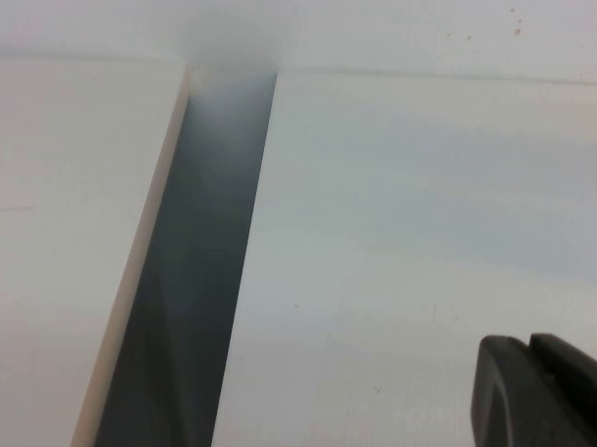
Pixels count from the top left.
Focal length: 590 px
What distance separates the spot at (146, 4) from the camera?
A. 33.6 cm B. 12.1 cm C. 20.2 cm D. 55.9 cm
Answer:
D
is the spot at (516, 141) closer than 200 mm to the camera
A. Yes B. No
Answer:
B
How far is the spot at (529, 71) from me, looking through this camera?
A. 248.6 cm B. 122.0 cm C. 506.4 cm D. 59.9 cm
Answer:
D
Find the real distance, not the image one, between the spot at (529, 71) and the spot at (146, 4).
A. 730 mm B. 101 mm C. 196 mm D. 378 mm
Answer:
D
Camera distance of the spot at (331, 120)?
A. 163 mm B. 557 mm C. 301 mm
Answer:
B
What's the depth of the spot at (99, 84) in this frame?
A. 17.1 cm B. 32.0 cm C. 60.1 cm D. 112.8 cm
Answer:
C
